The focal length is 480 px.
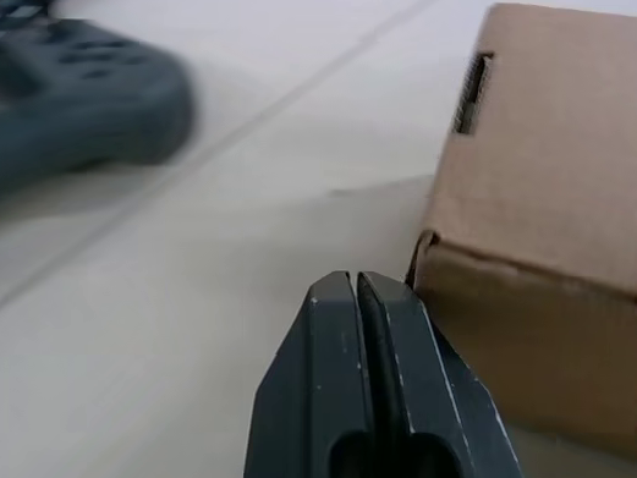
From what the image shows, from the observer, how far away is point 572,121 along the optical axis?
0.09m

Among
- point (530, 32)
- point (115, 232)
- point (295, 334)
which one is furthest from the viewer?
point (115, 232)

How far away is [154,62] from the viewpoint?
0.20 m

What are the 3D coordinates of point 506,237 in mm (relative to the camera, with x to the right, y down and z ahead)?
(29, 0, 73)

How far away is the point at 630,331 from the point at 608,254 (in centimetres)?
1.2

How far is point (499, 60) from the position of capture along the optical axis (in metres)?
0.11

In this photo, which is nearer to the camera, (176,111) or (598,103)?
(598,103)

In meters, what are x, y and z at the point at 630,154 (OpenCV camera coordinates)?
(0.055, -0.015, 0.085)

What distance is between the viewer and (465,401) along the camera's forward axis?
6.0 cm

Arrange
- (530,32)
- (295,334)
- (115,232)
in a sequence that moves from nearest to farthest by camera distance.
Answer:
(295,334) < (530,32) < (115,232)

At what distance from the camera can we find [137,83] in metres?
0.19

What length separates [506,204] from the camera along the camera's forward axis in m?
0.08

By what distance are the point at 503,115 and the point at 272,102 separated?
0.15m

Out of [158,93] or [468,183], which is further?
[158,93]

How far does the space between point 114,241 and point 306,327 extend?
127 millimetres

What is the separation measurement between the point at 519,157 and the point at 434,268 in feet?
0.10

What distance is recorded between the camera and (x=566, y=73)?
0.335 feet

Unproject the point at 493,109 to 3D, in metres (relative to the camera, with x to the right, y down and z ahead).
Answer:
(0.035, -0.026, 0.096)

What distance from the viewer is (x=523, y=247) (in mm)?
72

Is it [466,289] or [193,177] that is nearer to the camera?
[466,289]

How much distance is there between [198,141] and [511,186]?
15.9 centimetres

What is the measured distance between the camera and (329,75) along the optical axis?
23.8cm

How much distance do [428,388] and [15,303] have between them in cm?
15.3
